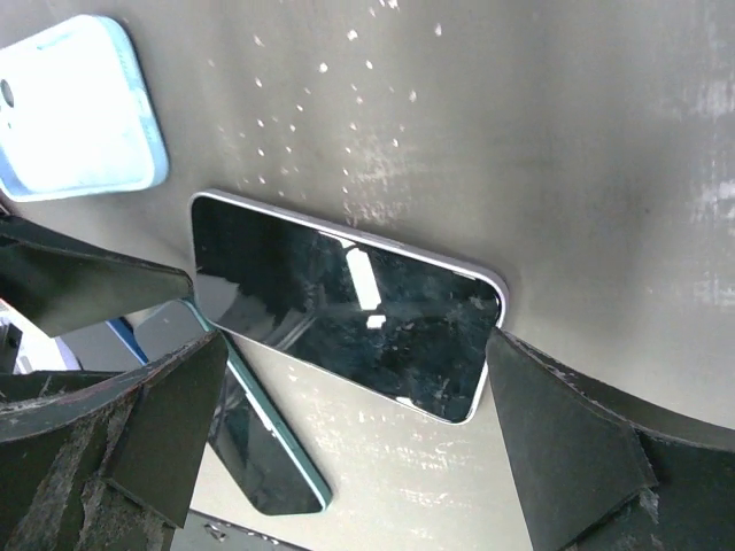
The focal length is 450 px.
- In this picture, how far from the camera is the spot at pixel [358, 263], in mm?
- Around 177 mm
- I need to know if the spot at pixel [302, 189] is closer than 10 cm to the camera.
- No
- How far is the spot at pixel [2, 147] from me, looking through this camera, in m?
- Around 0.281 m
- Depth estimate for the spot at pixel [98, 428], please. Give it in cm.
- Around 7.8 cm
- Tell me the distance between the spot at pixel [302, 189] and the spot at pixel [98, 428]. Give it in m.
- Around 0.127 m
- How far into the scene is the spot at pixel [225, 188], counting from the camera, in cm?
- Around 20.7 cm
